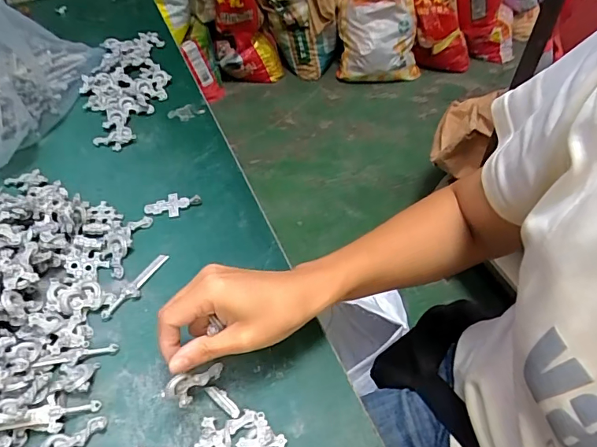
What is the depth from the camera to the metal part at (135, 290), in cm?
41.0
